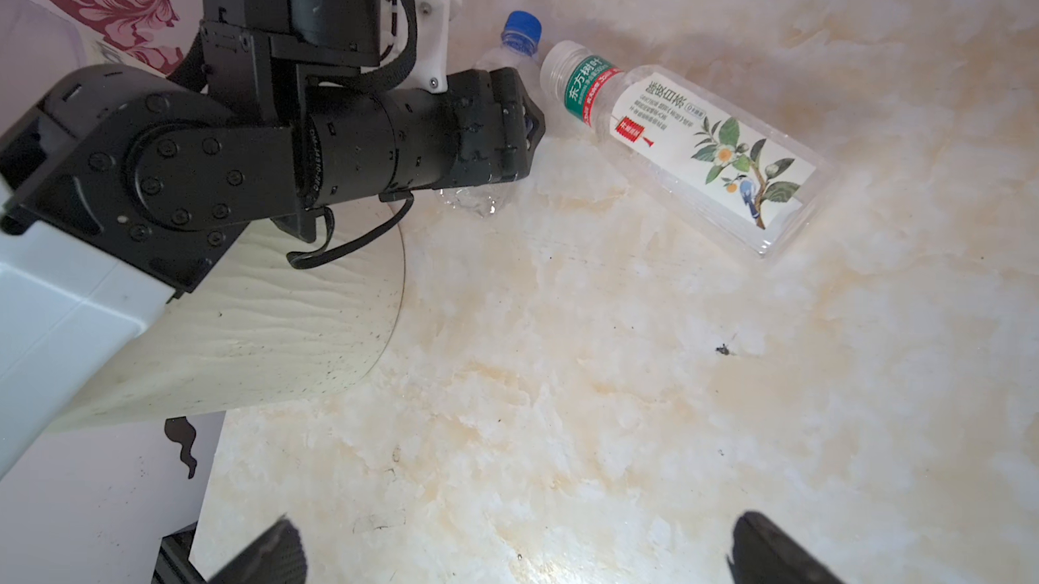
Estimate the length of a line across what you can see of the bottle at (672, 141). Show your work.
Real size ≈ 20.1 cm
Opposite edges: (543, 64), (805, 221)
Apparent size = √((805 − 543)² + (221 − 64)²) = 305 px
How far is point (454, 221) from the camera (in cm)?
41.4
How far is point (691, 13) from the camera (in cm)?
32.7
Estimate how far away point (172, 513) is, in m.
0.600
